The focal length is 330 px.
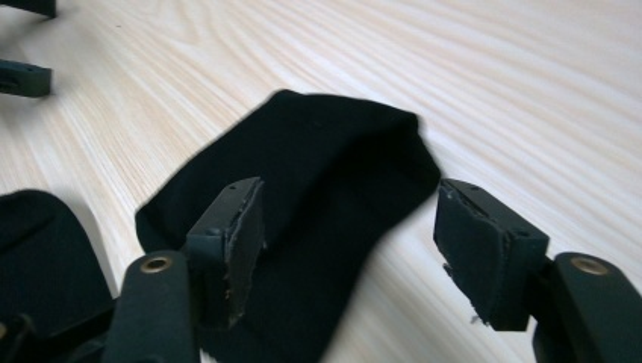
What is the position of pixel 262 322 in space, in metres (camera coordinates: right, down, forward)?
(-0.026, 0.064, 0.149)

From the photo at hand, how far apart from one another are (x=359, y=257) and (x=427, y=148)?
0.067 metres

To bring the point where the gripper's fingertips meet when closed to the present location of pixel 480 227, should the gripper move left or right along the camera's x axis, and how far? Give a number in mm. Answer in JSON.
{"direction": "right", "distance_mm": 28}

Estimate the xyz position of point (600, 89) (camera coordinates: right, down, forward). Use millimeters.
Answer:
(145, -47, 169)

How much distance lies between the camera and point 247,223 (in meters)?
0.081

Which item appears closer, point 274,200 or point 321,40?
point 274,200

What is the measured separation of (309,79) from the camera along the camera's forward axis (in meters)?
0.203

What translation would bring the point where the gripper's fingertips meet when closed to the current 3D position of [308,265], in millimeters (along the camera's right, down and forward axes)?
(-15, 33, 43)

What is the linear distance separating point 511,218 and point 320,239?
3.87 inches

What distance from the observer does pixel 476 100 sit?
0.586 feet

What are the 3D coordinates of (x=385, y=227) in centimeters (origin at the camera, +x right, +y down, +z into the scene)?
(3.1, 2.2, 15.7)

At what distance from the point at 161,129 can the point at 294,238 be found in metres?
0.116

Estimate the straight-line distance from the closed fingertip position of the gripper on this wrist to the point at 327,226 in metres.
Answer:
0.052

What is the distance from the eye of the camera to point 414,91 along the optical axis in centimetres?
18.7

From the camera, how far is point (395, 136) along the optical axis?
175mm

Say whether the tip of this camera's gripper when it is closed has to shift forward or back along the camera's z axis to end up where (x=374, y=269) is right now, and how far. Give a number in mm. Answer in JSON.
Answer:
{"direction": "forward", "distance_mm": 38}

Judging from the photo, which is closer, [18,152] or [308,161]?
[308,161]

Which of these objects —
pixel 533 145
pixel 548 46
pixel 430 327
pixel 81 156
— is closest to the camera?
pixel 430 327

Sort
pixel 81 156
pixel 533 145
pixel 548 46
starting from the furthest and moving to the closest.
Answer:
pixel 81 156 > pixel 548 46 > pixel 533 145

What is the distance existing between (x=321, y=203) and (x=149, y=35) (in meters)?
0.198

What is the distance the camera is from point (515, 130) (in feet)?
0.550

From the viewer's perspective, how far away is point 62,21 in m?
0.277

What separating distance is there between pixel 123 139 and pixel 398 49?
0.600 ft

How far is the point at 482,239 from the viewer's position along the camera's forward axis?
75mm

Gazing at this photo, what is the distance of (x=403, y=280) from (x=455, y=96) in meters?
0.105

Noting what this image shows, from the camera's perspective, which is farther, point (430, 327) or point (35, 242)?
point (35, 242)

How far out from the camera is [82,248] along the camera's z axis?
0.576 ft
